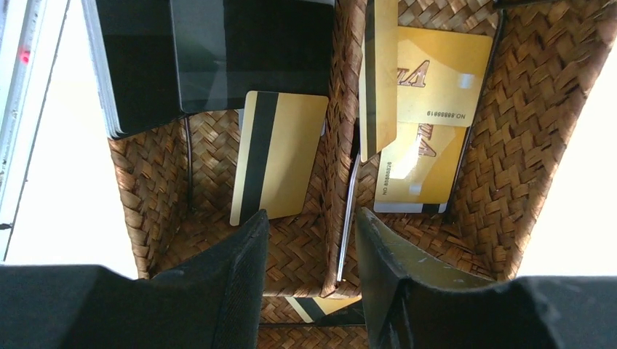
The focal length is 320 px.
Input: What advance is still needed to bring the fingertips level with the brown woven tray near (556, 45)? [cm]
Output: 5.2
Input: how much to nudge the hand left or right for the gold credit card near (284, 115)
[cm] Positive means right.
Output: -1.7
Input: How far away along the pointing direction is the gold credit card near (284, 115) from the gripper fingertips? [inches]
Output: 2.3
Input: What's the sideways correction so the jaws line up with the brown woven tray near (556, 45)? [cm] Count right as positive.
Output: 10.8
